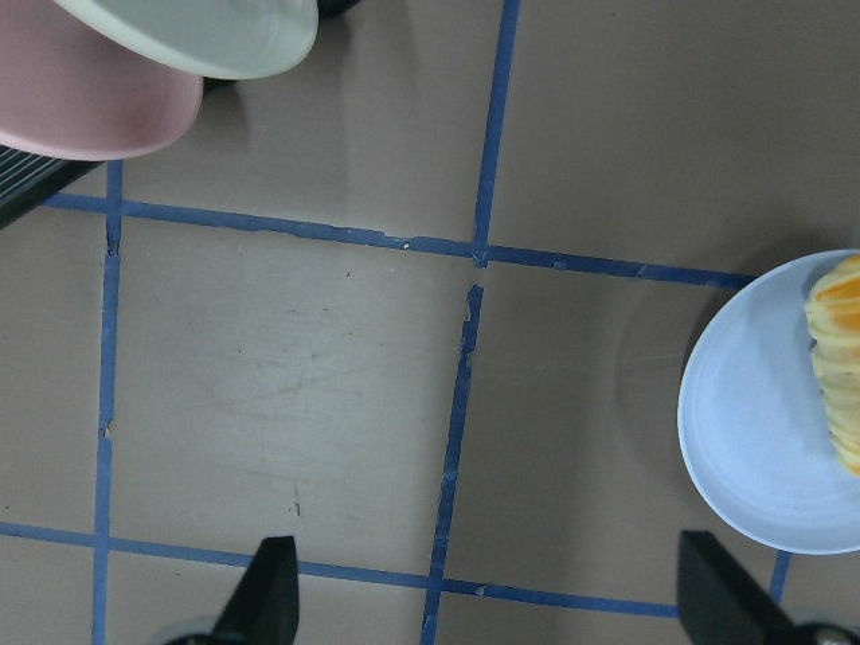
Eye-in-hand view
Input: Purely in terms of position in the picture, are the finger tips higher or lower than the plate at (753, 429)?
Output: Lower.
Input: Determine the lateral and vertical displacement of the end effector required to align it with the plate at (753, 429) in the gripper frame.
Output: Right by 0.203 m and down by 0.040 m.
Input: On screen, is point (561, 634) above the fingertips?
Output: Nope.
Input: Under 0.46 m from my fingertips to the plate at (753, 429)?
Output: Yep.
